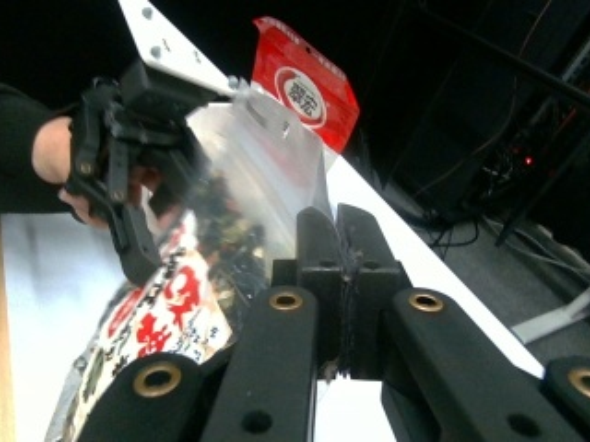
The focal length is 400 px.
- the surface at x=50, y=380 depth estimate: 0.298 m
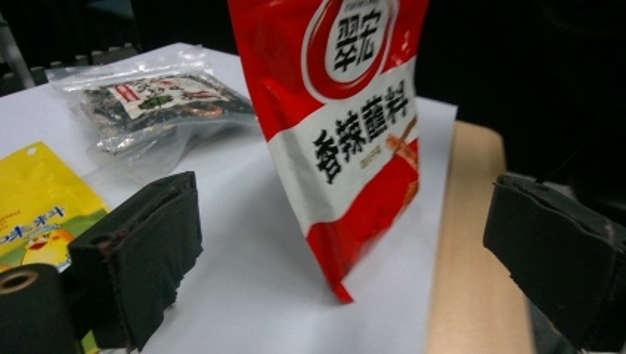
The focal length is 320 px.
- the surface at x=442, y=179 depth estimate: 0.328 m
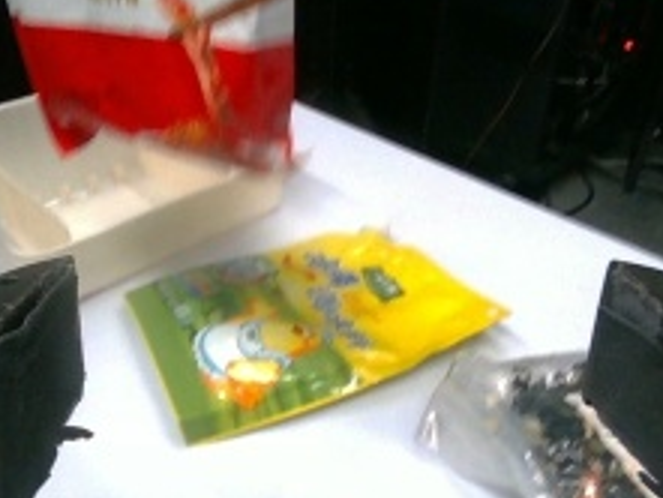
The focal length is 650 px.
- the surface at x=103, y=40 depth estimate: 0.244 m
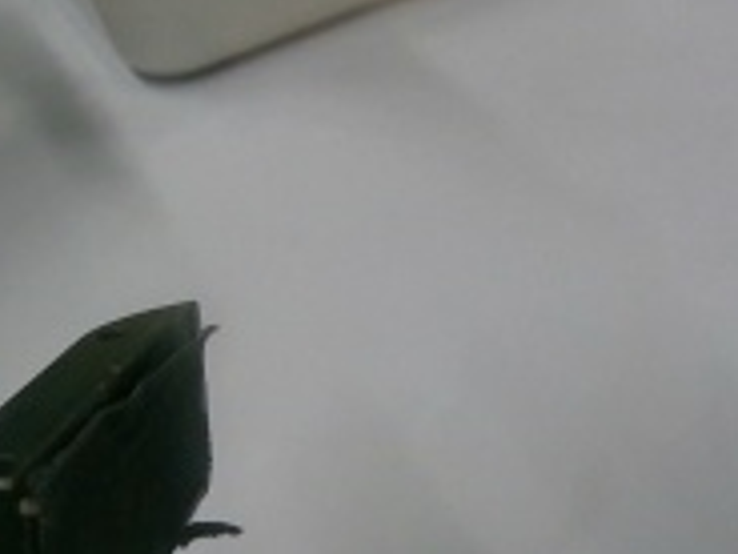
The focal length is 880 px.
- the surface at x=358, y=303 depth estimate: 0.216 m
